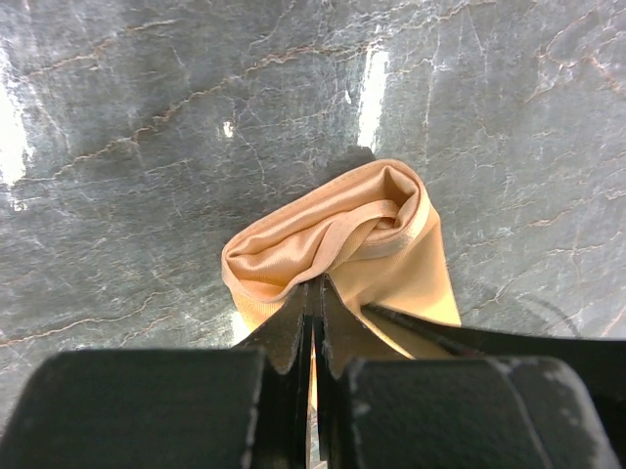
**Give an estimate of the distance between the point at column 97, row 268 and the point at column 137, row 91. Measure in centimetres. Return JSON.**
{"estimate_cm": 5.7}

**Is the point at column 470, row 247 more than 10 cm from where the picture was taken? Return JSON.**
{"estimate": true}

**Guess how far the point at column 97, row 268 is from the lens. Measure in centimetres. Return JSON.**
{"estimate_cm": 12.2}

**what is distance of the point at column 137, row 91 to the camera
Measure in centimetres. Return JSON.**
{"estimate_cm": 10.6}

**I need to know if the point at column 57, row 297 is closer than 20 cm to the camera. Return JSON.**
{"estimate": true}

